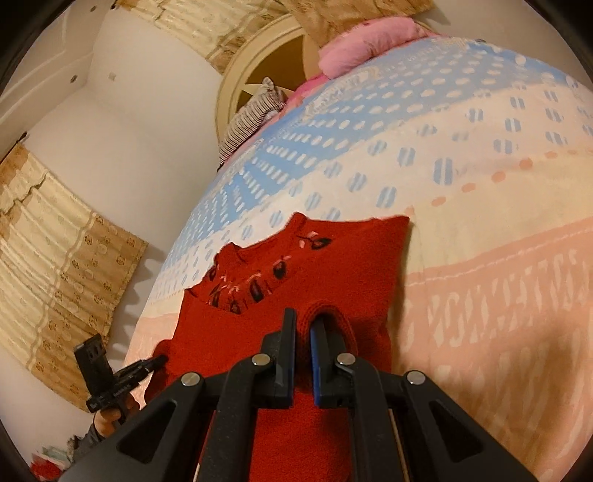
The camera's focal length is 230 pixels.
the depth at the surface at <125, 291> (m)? Depth: 1.431 m.
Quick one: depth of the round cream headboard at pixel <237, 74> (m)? About 1.186 m from the camera.
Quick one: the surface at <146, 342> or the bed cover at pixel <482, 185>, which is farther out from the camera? My answer is the surface at <146, 342>.
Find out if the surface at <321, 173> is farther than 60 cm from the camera no
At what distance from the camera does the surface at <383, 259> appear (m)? 0.162 m.
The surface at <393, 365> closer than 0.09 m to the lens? no
